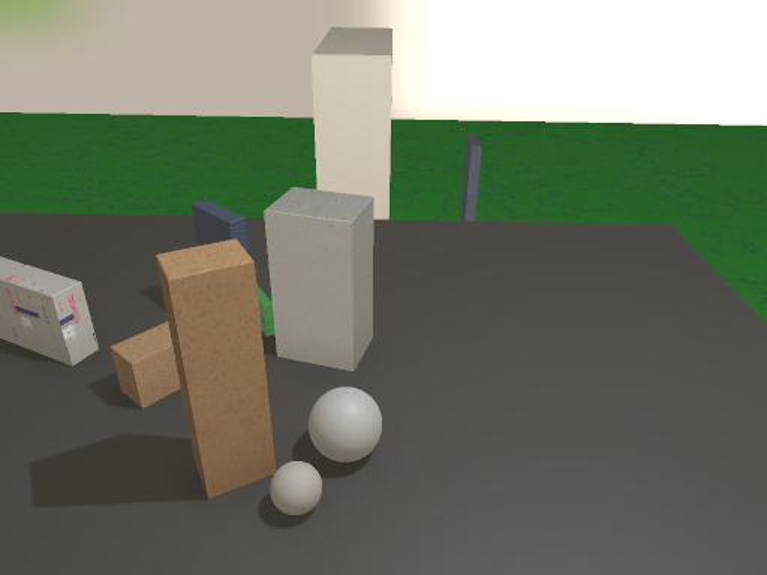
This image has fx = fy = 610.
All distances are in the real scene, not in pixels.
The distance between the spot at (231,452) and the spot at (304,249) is 0.212 m.
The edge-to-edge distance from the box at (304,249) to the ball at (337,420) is 0.086 m.
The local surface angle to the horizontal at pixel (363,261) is 90 degrees.
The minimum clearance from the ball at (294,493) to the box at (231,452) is 0.021 m.
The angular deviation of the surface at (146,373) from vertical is 0 degrees.
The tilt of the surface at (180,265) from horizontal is 0 degrees.
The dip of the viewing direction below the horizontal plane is 30 degrees.
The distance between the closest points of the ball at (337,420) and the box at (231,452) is 0.034 m.
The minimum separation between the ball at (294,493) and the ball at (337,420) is 0.020 m.
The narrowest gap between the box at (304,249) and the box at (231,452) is 0.130 m.
